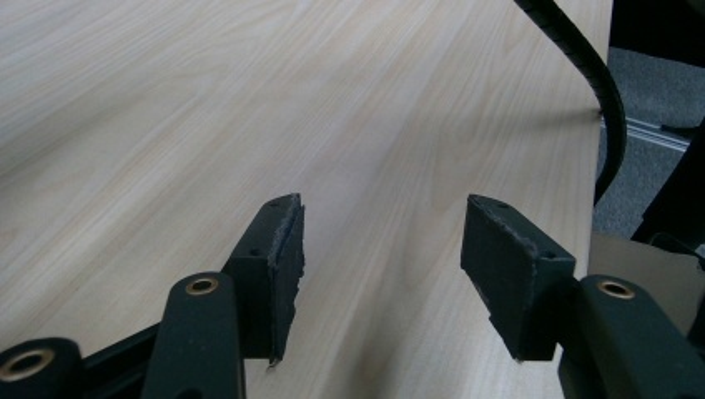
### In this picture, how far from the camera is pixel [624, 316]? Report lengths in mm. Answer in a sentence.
The estimated depth of pixel [624, 316] from the camera is 60 mm.

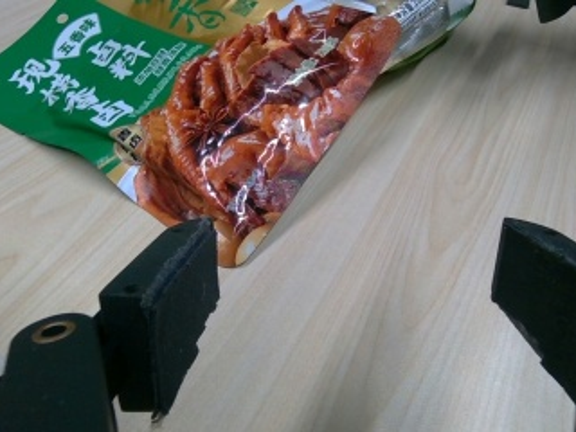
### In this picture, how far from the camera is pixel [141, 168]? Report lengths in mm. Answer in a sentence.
The estimated depth of pixel [141, 168] from the camera is 208 mm.

